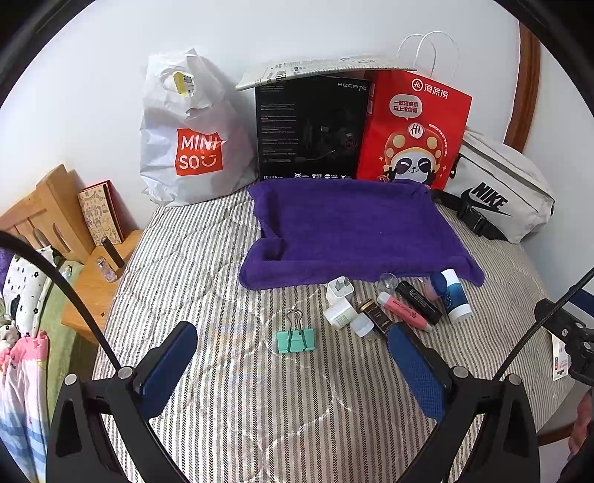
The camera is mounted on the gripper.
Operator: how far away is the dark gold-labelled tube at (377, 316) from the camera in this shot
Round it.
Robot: about 26 centimeters
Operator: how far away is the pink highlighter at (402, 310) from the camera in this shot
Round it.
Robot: about 27 centimeters
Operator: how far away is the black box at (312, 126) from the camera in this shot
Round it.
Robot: about 38 centimeters
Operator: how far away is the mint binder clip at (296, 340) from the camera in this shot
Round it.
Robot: about 24 centimeters
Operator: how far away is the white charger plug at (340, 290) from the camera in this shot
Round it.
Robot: about 27 centimeters
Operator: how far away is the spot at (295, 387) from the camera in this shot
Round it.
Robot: about 22 centimeters
